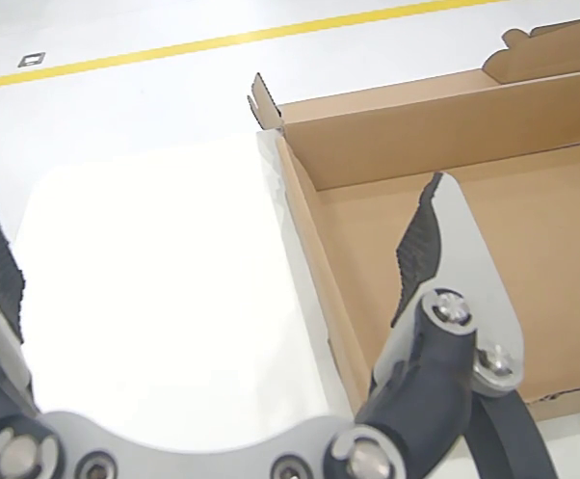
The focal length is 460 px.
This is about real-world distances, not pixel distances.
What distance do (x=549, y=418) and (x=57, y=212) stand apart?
0.39m

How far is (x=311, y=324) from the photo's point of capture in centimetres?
34.2

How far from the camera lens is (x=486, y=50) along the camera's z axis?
1.79 metres

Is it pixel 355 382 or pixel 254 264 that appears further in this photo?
pixel 254 264

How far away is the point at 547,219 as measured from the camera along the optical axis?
1.279ft

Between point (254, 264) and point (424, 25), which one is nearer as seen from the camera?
point (254, 264)

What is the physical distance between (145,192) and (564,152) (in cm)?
37.1

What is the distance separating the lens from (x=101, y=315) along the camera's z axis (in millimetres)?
344

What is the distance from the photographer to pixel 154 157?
45.5 cm

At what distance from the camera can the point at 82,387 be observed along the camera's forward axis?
12.22 inches

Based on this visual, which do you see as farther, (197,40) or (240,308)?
(197,40)

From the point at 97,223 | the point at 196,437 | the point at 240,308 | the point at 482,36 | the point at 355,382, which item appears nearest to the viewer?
the point at 355,382

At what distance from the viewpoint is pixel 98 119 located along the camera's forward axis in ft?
5.31

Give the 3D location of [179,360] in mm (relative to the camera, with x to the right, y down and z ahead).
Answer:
(-75, 83, 325)

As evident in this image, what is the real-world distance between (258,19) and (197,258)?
6.442ft

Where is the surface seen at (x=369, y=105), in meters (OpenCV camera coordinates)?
(0.102, -0.169, 0.596)

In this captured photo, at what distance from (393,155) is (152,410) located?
0.28 metres

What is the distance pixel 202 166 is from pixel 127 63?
1.70 meters

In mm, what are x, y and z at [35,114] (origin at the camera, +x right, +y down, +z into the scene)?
(-1013, -486, 1651)

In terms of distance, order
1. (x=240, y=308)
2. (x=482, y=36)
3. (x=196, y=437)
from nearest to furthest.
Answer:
(x=196, y=437), (x=240, y=308), (x=482, y=36)

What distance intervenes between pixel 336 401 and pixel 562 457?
0.391 feet

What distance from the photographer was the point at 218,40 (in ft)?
6.36

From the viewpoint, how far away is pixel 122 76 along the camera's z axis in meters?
1.79
